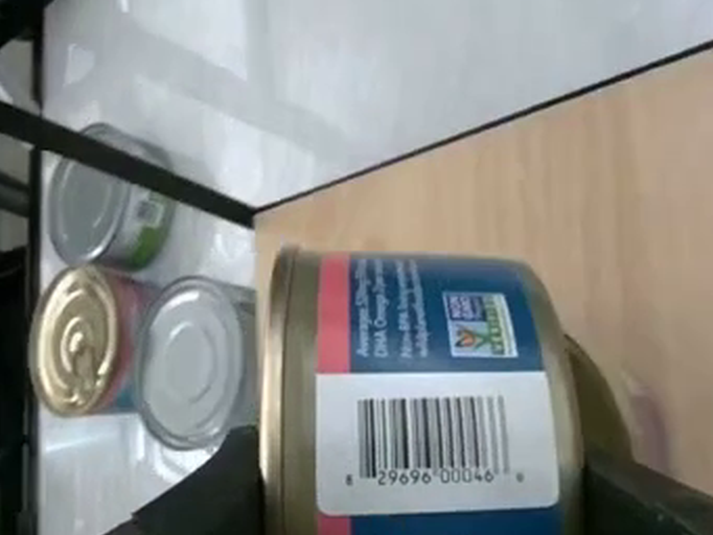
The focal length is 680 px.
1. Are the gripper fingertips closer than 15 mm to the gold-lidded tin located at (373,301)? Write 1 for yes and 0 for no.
0
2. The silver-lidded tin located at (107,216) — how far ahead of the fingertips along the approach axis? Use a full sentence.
Measured along the approach axis, the fingertips are short of the silver-lidded tin located at (107,216) by 29.5 cm.
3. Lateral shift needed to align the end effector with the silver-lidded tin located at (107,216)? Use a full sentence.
The lateral move that lines the hand up with the silver-lidded tin located at (107,216) is 15.3 cm to the left.
